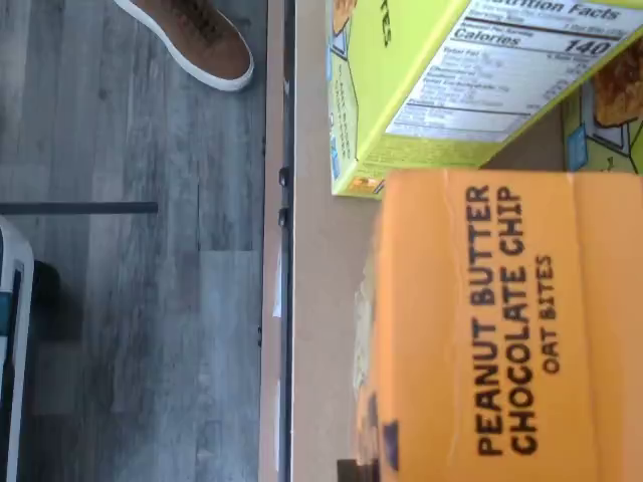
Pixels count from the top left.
Question: Give a pixel on a green box, and its distance along the optical axis in cm.
Answer: (442, 81), 16.5 centimetres

Question: Find the depth of the surface at (177, 222). In cm, please. Number only.
Answer: 99.2

